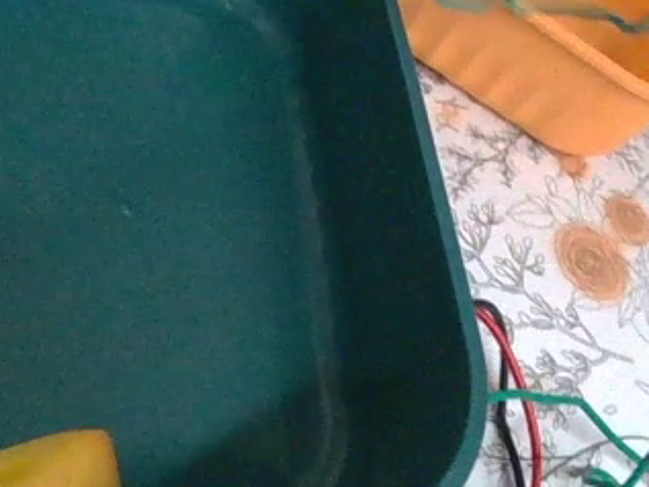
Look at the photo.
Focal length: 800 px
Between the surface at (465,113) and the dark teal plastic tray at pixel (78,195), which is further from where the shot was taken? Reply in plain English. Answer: My answer is the surface at (465,113).
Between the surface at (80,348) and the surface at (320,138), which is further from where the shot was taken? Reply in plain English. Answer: My answer is the surface at (320,138).
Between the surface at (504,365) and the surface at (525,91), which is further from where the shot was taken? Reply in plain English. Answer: My answer is the surface at (525,91).
